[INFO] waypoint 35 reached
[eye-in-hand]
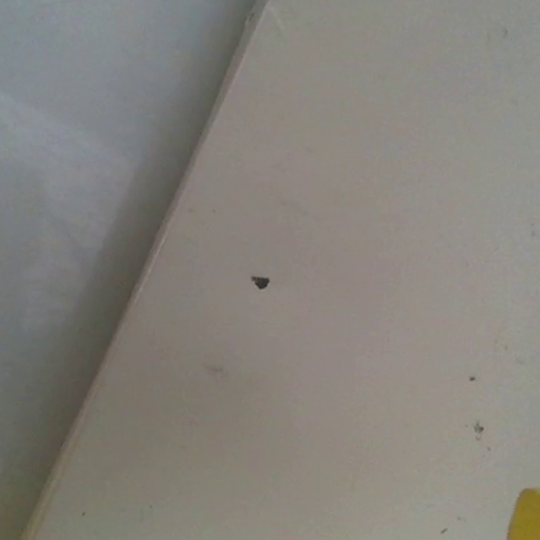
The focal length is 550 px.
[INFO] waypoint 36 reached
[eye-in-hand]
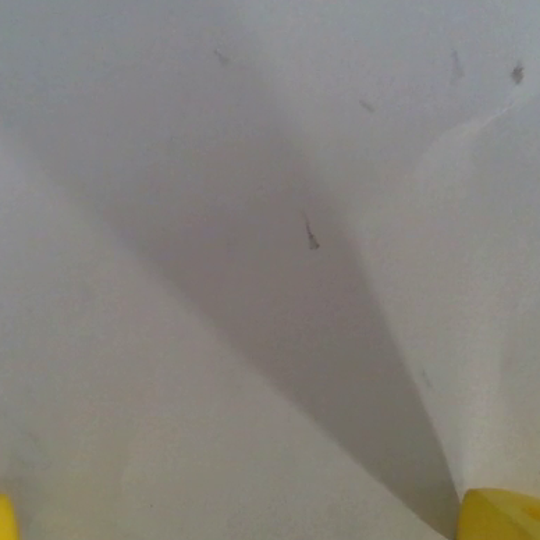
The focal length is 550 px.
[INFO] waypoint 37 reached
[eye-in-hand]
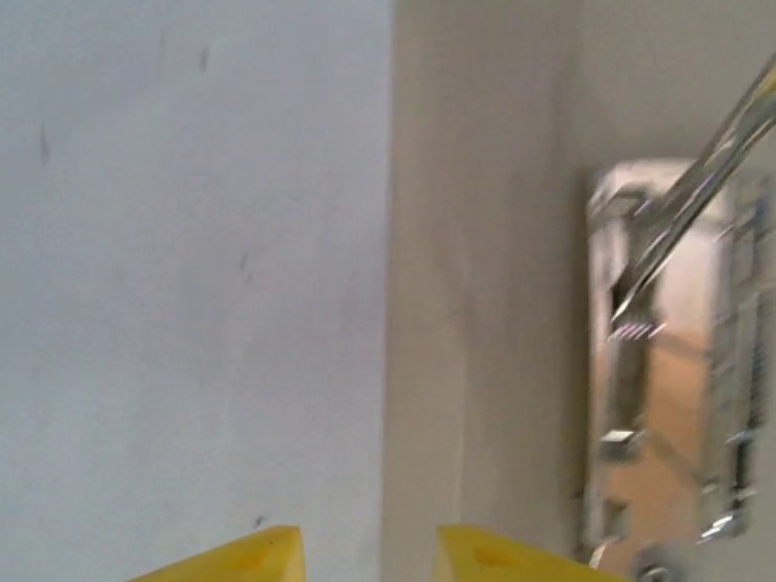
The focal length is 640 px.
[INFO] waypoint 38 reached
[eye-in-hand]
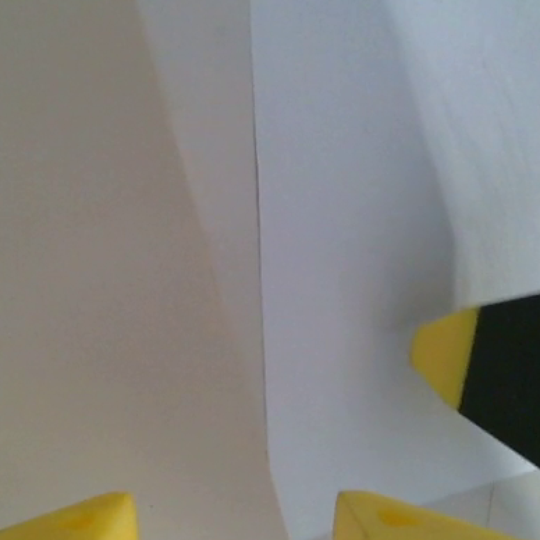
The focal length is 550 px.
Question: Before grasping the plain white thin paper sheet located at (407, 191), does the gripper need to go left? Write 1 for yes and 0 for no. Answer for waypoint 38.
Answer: 0

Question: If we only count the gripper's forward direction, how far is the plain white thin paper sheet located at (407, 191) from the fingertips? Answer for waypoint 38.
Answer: 0.16 m

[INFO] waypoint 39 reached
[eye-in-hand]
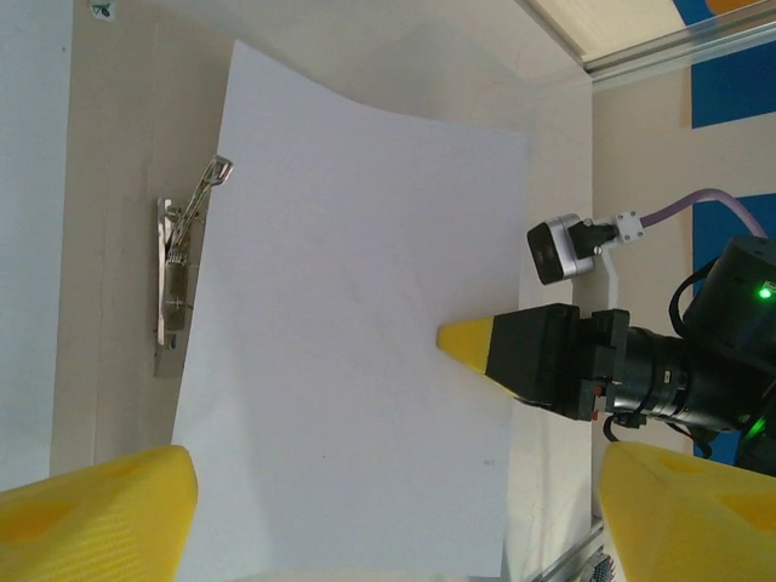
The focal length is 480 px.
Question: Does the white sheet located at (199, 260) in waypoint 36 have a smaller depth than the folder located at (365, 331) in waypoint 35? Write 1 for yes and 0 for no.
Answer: 1

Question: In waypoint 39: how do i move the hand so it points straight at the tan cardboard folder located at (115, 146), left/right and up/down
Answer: 0.15 m to the left, then 0.03 m up

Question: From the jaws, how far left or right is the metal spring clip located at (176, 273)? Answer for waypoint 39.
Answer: 0.12 m to the left

